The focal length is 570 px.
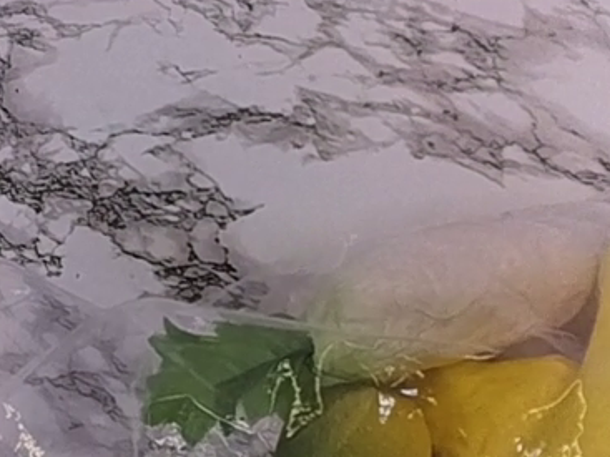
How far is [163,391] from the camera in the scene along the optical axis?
172 millimetres

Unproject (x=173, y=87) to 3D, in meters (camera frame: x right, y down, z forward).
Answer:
(-0.073, -0.081, 0.312)

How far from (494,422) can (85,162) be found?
0.244 meters

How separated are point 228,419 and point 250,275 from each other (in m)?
0.097

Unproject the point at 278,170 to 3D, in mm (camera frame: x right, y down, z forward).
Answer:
(-13, -29, 285)

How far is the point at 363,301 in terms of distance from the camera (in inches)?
7.47

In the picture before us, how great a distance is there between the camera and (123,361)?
0.254 meters

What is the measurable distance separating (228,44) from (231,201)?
0.102m

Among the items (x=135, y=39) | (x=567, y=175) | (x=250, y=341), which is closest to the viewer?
(x=250, y=341)

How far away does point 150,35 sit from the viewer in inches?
13.05

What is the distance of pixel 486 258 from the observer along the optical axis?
0.653ft

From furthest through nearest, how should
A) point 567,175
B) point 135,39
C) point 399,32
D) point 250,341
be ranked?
point 135,39 > point 399,32 > point 567,175 > point 250,341

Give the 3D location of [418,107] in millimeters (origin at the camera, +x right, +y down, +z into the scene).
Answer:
(59, -62, 290)

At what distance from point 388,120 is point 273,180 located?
6.7 centimetres

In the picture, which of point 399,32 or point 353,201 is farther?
point 399,32

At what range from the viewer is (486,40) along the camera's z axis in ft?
0.993

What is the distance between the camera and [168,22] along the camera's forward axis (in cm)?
33.4

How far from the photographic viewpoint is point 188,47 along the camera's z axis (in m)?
0.323

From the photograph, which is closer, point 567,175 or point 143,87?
point 567,175

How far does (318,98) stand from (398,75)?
0.149 feet

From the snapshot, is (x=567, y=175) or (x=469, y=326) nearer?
(x=469, y=326)

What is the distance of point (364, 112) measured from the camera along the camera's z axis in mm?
292

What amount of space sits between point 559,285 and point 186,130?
0.201 metres
